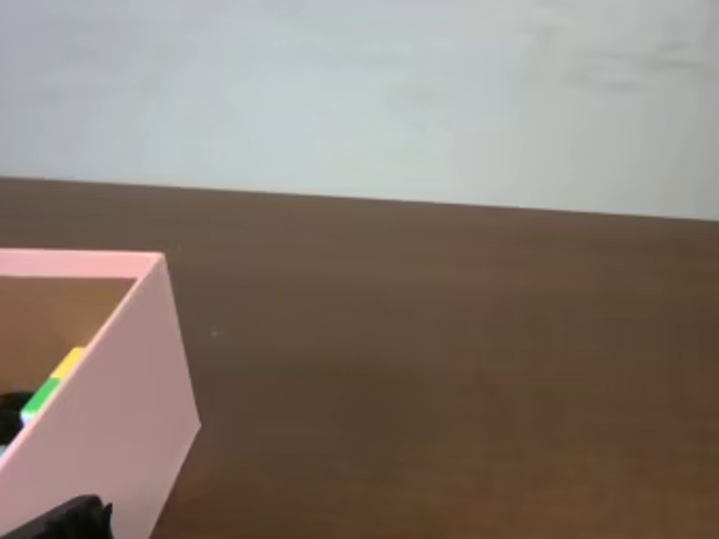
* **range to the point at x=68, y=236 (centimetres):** 58.2
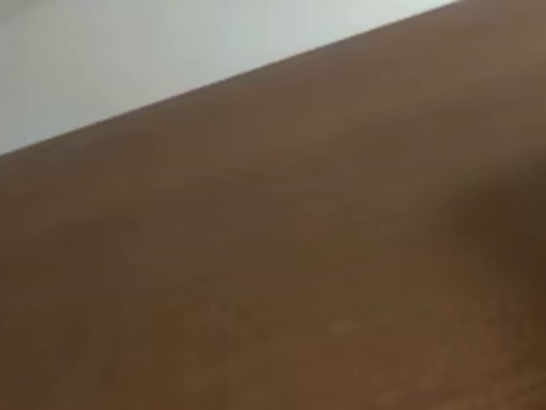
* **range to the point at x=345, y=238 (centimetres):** 39.9
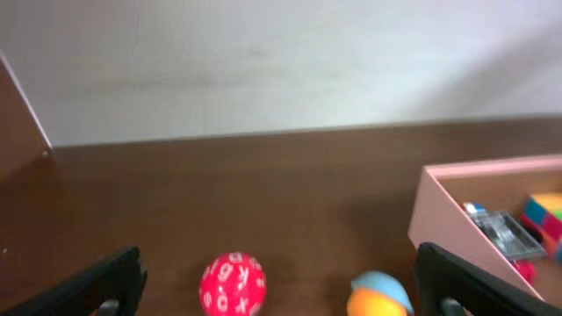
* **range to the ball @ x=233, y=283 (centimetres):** 24.2
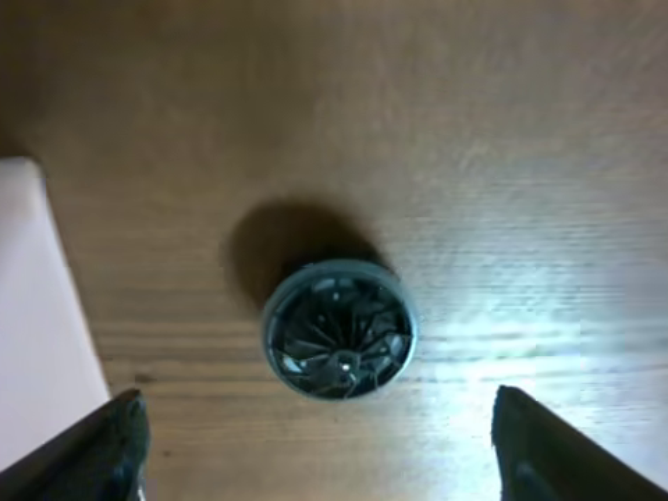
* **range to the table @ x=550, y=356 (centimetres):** 18.4
